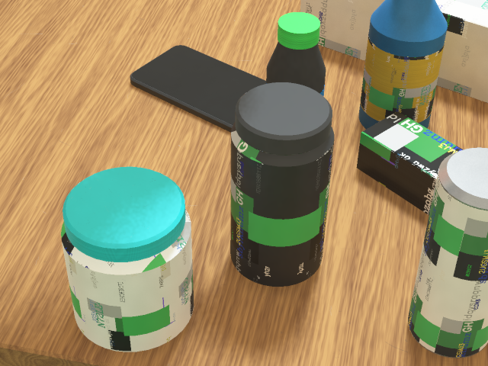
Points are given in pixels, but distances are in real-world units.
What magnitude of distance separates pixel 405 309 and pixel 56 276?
9.42 inches

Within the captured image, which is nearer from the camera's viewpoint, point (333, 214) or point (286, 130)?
point (286, 130)

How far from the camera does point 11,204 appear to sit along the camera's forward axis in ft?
2.148

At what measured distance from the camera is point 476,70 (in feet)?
2.464

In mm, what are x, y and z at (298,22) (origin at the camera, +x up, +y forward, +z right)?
(114, 615, 39)

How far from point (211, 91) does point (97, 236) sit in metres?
0.292

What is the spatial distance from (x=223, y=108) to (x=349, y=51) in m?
0.153

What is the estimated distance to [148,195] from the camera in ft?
1.705

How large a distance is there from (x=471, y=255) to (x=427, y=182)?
155mm

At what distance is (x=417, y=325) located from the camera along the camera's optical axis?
0.548 m

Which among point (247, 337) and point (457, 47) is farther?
point (457, 47)

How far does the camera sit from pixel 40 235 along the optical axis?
62.9 cm

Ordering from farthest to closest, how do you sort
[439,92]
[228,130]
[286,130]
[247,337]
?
[439,92], [228,130], [247,337], [286,130]

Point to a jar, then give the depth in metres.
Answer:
(280,182), 0.526 metres

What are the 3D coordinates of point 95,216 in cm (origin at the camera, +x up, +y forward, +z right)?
(-2.0, 50.5, -8.6)

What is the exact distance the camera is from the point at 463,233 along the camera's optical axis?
47.9 cm

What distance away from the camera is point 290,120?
519 mm

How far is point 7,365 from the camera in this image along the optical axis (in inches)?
22.29
